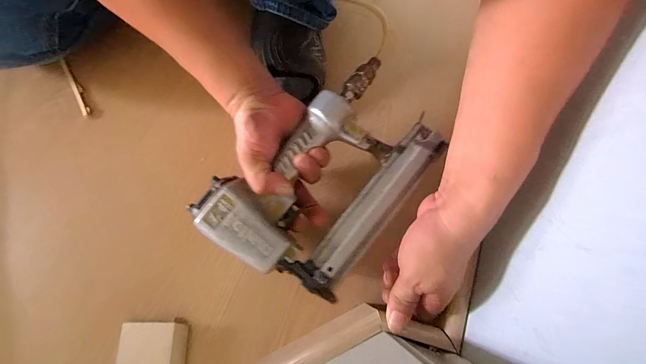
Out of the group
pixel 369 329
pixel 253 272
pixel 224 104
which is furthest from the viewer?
pixel 253 272

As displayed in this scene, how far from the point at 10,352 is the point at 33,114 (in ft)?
0.965

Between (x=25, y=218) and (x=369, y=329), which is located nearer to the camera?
(x=369, y=329)

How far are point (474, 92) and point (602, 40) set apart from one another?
8.2 centimetres

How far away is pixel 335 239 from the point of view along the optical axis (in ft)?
0.961

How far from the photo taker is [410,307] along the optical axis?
0.851 ft

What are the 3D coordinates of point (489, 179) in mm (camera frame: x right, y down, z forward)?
(123, -2, 214)

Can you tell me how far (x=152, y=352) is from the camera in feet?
0.979

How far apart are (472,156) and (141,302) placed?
1.239 ft

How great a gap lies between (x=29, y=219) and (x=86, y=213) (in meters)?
0.056

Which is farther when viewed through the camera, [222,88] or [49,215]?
[49,215]

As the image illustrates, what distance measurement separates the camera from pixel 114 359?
308 mm

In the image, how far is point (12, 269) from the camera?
32.9 centimetres

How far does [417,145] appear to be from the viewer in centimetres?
30.3

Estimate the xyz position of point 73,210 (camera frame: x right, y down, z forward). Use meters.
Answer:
(-0.315, 0.036, 0.367)

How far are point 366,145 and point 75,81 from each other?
1.390ft

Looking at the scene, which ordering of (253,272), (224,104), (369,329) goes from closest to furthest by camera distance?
(369,329), (224,104), (253,272)

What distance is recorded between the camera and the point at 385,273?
0.295m

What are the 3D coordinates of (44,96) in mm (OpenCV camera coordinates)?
(-389, -119, 405)

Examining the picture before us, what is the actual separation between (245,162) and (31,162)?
313 millimetres

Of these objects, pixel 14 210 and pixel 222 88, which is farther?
pixel 14 210

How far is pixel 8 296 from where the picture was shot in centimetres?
32.4

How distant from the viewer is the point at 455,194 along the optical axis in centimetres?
23.4
